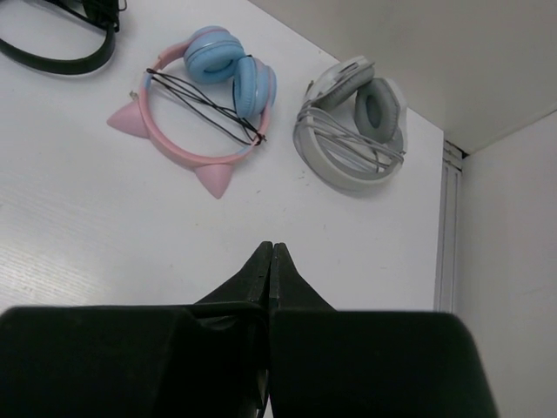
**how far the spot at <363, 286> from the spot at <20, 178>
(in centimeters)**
The distance is about 46.2 cm.

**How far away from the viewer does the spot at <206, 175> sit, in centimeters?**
Approximately 45.2 cm.

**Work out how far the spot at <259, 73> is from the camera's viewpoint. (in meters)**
I'd say 0.471 m.

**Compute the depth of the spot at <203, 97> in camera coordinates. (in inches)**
Roughly 19.8 in.

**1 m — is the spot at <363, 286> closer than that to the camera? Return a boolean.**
true

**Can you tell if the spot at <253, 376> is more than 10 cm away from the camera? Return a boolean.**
false

